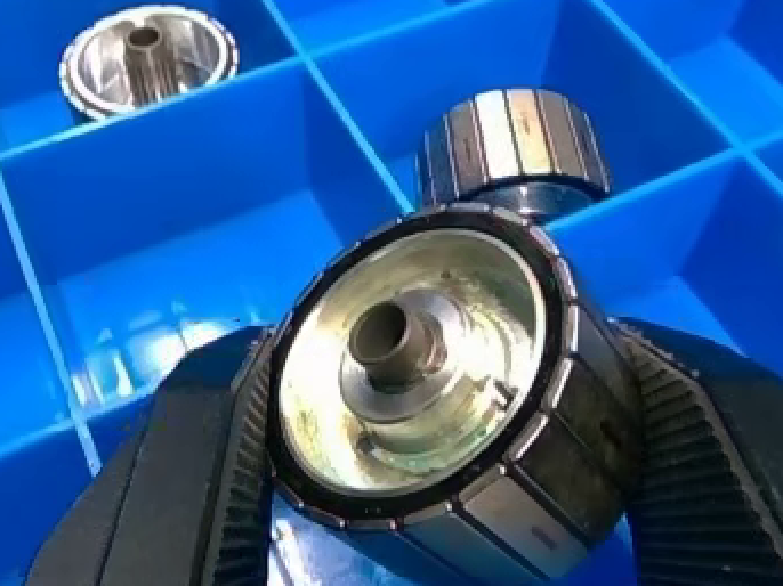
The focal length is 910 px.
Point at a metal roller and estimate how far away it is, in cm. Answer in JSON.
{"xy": [457, 395], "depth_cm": 8.0}
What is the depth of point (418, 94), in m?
0.18
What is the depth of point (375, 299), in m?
0.09
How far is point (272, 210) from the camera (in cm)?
18.2
